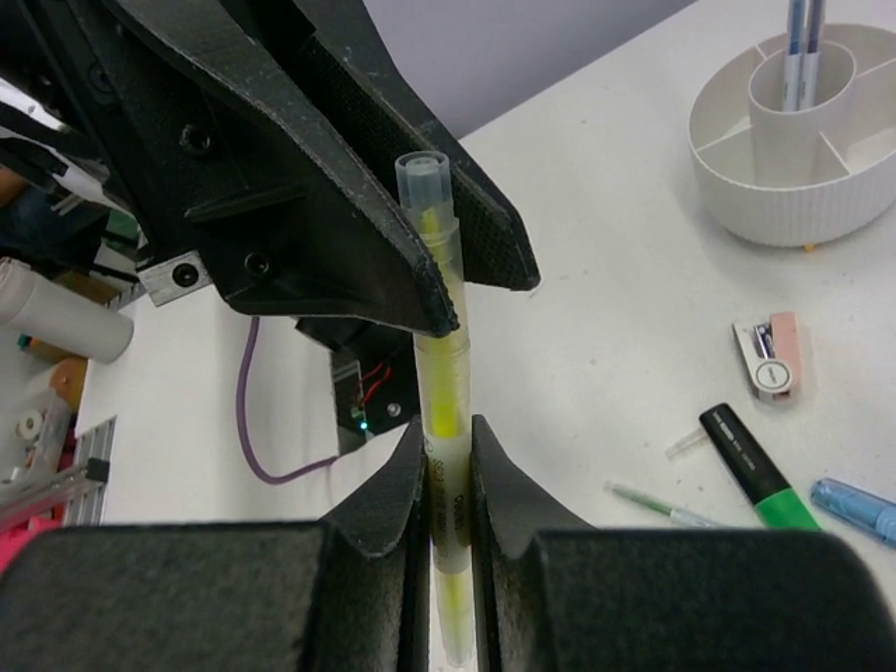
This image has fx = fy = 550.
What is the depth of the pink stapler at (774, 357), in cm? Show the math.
Real size ≈ 3.6 cm
Edges: (745, 364), (798, 352)
Size in pixels = √((798 − 745)² + (364 − 352)²) = 54 px
Depth = focal length × real size / size in pixels = 550 × 3.6 / 54 = 36.7 cm
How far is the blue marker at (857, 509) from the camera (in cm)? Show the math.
Real size ≈ 2.2 cm
Edges: (850, 524), (866, 493)
Size in pixels = √((866 − 850)² + (524 − 493)²) = 35 px
Depth = focal length × real size / size in pixels = 550 × 2.2 / 35 = 34.6 cm
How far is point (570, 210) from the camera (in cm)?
55.7
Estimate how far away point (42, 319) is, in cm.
74.9
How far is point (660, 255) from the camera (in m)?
0.49
